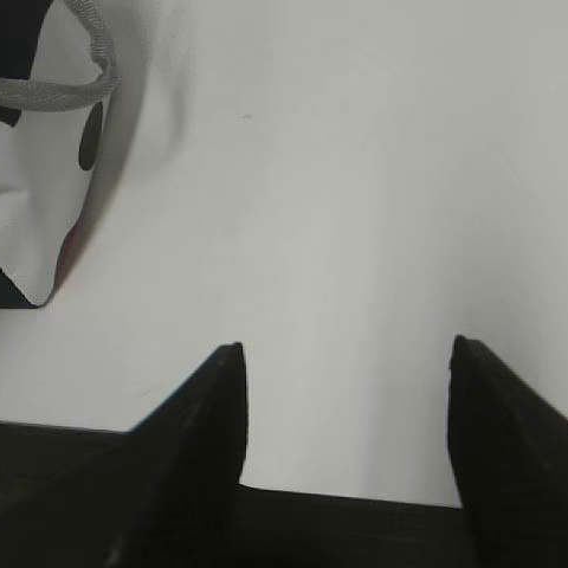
end effector lateral offset to the grey strap at 13,94: Left 16.0 cm
the grey strap at 13,94 depth along approach from the fingertips: 20.1 cm
